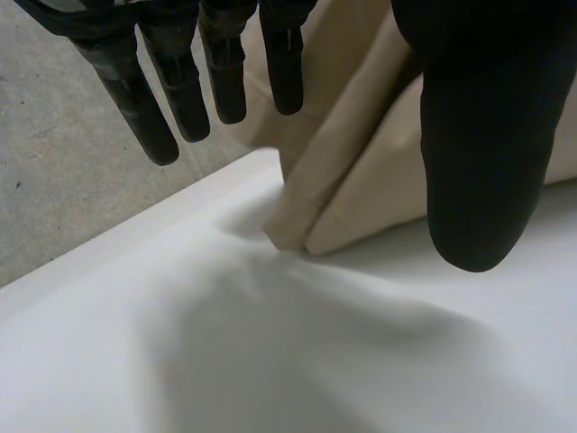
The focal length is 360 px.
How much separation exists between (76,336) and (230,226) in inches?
5.33

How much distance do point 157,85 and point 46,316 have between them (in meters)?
0.35

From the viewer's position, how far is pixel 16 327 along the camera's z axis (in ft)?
0.93

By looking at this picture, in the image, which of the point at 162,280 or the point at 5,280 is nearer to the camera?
the point at 162,280

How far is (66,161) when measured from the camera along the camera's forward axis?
0.45 metres

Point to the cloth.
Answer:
[361, 180]

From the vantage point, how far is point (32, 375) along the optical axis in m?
0.20

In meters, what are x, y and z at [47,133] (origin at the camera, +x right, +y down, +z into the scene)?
(-0.301, -0.108, 0.436)

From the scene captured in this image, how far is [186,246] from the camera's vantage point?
0.30m

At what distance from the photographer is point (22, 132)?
0.42 metres

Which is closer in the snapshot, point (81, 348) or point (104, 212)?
point (81, 348)

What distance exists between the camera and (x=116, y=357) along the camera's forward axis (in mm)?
186

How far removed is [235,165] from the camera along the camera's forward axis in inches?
21.28

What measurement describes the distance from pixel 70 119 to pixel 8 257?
0.19 m

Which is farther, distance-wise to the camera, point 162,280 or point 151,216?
point 151,216

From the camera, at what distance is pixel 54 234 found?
0.45m

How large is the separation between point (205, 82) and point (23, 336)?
41.3 centimetres

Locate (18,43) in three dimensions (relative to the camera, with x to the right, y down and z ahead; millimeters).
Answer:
(-317, -206, 411)
